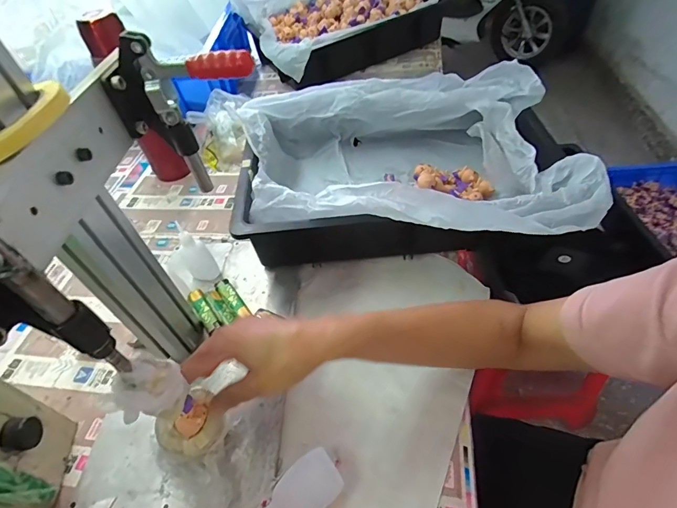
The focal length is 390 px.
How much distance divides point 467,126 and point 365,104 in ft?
0.593

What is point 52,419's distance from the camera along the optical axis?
40.6cm

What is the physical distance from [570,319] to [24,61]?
1002 millimetres

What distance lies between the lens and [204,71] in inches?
13.38

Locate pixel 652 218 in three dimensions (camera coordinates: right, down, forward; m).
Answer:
(1.043, -0.118, 1.291)

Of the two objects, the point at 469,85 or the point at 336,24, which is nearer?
the point at 469,85

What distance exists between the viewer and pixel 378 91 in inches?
25.41

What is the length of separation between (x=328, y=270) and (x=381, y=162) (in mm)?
237

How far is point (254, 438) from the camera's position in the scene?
39.9 centimetres

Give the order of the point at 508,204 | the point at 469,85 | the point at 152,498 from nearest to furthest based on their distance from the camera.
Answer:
1. the point at 152,498
2. the point at 508,204
3. the point at 469,85

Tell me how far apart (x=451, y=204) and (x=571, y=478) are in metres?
0.360

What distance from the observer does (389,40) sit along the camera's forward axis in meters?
0.972

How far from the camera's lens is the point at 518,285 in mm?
728

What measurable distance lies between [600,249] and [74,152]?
32.10 inches

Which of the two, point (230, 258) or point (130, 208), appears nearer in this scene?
point (230, 258)

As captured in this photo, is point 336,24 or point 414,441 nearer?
point 414,441

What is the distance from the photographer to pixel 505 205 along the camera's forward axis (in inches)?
18.46

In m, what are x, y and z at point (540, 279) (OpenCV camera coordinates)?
(0.371, 0.047, 0.712)

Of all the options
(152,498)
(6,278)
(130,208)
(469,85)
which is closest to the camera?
(6,278)

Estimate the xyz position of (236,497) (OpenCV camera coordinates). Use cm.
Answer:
(-9.7, 23.1, 36.9)

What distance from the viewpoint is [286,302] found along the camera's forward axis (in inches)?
20.43

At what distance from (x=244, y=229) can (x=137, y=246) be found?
0.443ft

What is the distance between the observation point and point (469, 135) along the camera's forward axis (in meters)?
0.644
